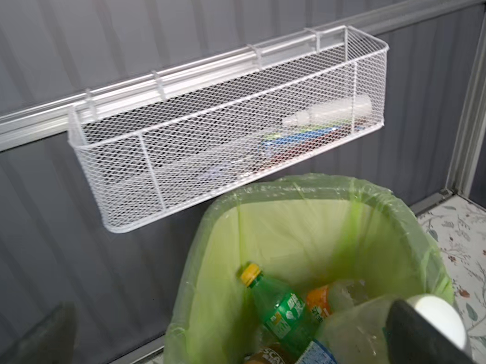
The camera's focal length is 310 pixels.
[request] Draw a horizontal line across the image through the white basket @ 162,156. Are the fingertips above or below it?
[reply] below
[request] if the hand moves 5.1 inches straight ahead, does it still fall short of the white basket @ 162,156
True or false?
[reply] true
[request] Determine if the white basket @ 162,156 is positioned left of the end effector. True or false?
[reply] true
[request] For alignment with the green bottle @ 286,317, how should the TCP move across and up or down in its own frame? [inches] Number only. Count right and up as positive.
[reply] [3.1, -11.8]
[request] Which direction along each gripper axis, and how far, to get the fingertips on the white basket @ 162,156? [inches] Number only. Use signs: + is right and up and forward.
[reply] [-2.7, -2.9, 9.0]
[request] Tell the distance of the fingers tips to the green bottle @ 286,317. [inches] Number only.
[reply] 14.8
